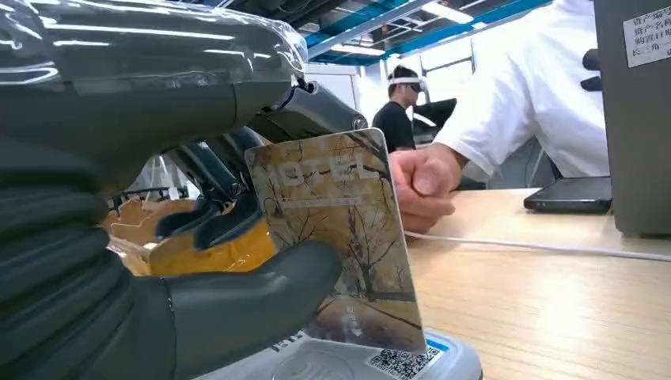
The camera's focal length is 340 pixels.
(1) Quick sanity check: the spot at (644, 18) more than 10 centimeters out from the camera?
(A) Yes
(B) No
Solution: (A) Yes
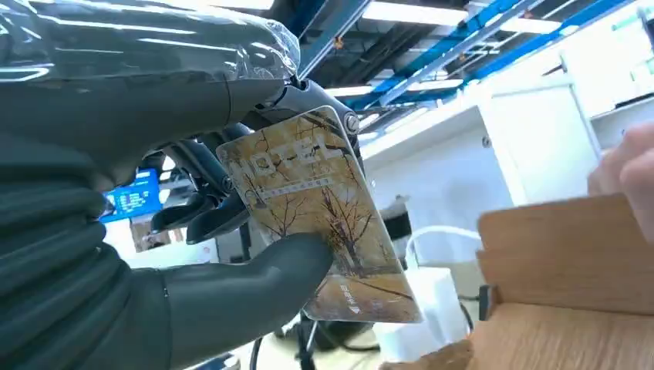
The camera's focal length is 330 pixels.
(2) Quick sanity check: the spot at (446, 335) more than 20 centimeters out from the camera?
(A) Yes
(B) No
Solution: (A) Yes
